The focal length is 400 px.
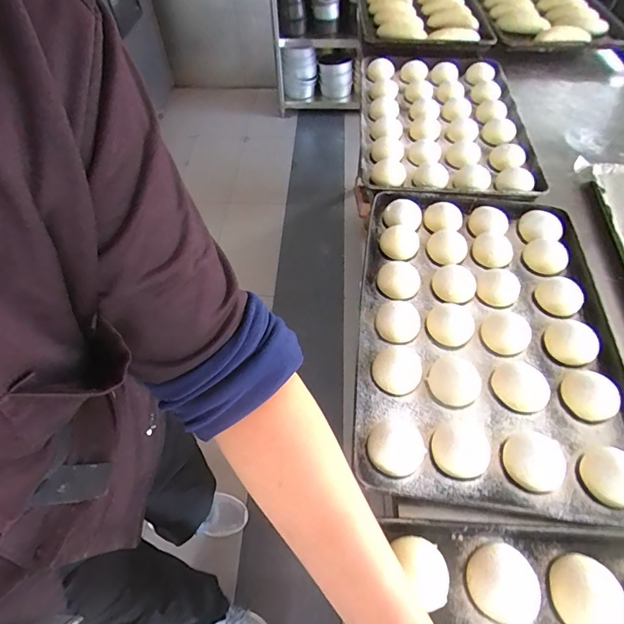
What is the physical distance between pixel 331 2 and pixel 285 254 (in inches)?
50.70

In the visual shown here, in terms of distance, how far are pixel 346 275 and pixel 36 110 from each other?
5.384 feet

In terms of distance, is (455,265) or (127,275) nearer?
(127,275)

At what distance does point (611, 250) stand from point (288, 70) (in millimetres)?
2119

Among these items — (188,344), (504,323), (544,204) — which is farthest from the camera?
(544,204)

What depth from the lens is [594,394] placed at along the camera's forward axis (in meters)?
0.579

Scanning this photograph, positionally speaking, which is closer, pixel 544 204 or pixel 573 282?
pixel 573 282

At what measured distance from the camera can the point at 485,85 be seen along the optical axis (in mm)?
1093

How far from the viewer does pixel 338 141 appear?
229.9cm

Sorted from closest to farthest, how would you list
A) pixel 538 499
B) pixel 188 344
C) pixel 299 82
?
pixel 188 344, pixel 538 499, pixel 299 82

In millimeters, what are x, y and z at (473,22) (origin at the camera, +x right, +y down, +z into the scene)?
(494, -887, 1212)

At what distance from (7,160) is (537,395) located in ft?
2.075

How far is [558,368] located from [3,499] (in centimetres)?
70.1

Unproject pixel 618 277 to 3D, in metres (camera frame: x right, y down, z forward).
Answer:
(0.553, -0.063, 0.715)

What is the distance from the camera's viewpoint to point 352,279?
1.759 m

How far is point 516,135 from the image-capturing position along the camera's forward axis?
0.952 metres

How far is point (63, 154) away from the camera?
180 millimetres

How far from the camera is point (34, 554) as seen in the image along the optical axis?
0.328 meters

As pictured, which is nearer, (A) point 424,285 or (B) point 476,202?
(A) point 424,285

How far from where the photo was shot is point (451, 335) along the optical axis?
0.630 metres

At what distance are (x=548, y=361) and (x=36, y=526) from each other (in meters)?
0.695

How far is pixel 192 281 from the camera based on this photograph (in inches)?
10.27

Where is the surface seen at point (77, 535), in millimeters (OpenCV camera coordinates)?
(-254, 242, 429)
